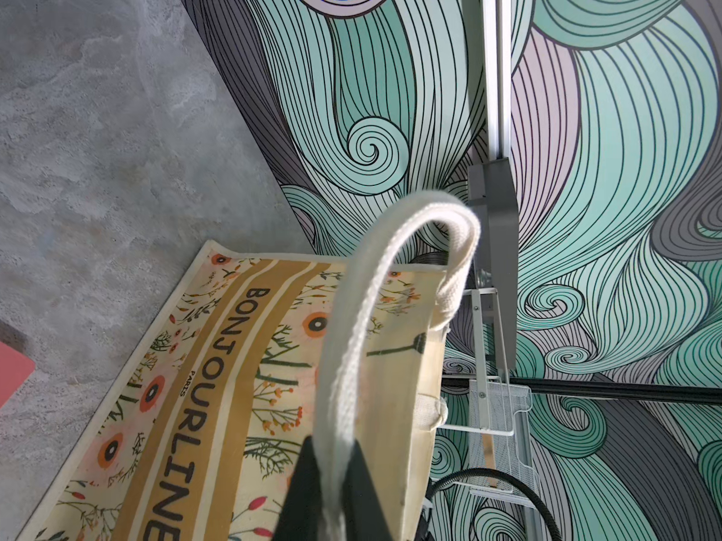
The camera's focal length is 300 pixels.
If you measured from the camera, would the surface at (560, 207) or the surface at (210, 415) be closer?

The surface at (210, 415)

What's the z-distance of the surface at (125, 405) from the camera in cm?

27.1 centimeters

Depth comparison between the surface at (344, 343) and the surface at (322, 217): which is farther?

The surface at (322, 217)

